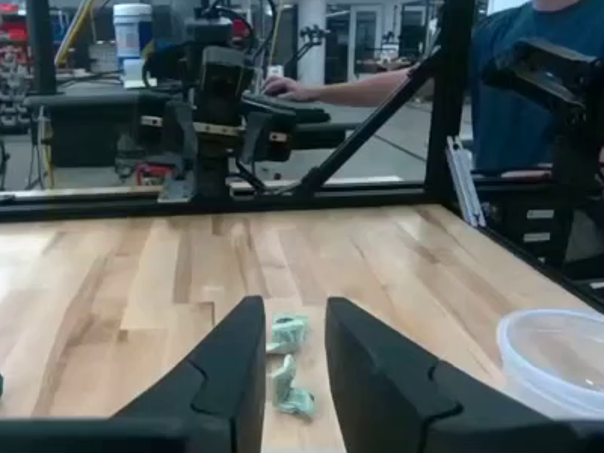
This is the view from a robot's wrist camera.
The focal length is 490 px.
Measure the straight-line distance from point (462,399) to point (334,8). Measure in cm. Say it as you would aloud.
Answer:
Four hundred twenty-eight centimetres
Measure the straight-line distance from point (302,2) to point (198,207). Measure in cm. Say it as you would aloud.
Answer:
Three hundred sixty-one centimetres
Measure the straight-line distance from point (248,429) to point (416,289). Measure in cm. Say it as you would aloud.
Answer:
Forty-eight centimetres
Estimate the camera's range to point (416,289). Measure in cm. Say it as you would aloud.
Answer:
Fifty-two centimetres
